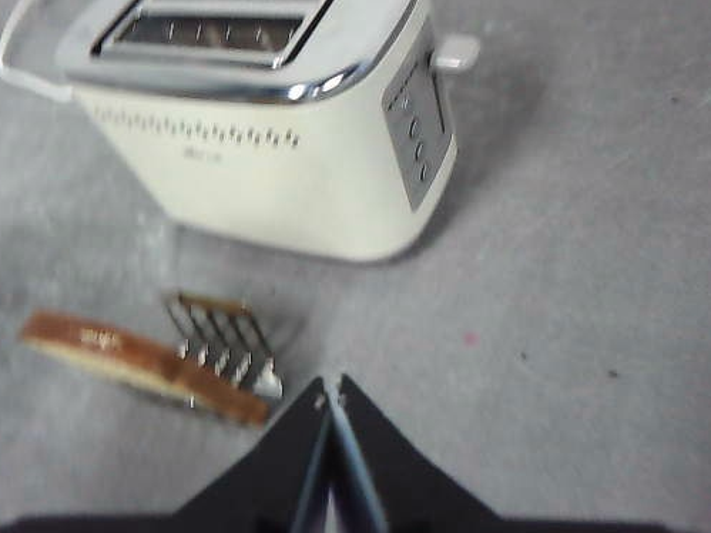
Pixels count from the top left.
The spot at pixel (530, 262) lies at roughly 45.9 cm from the camera.
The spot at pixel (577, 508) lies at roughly 36.1 cm from the camera.
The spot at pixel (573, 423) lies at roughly 38.8 cm from the camera.
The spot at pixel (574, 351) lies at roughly 41.4 cm from the camera.
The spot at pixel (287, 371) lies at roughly 45.8 cm from the camera.
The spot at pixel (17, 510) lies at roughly 44.4 cm from the camera.
